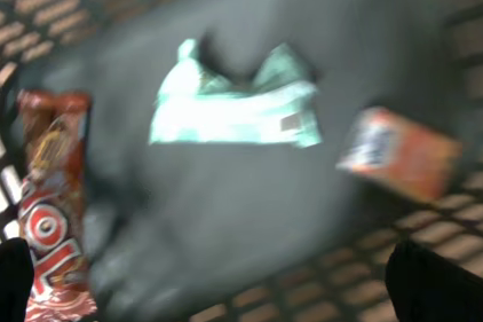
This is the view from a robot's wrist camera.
Input: In the horizontal range covered by the long red snack wrapper at (52, 203) and the orange packet at (401, 155), is the long red snack wrapper at (52, 203) at the left or right end?
Output: Left.
Input: From the camera's view, does putting your hand on the left side of the long red snack wrapper at (52, 203) and pushing move the long red snack wrapper at (52, 203) toward the orange packet at (401, 155)?
Output: Yes.
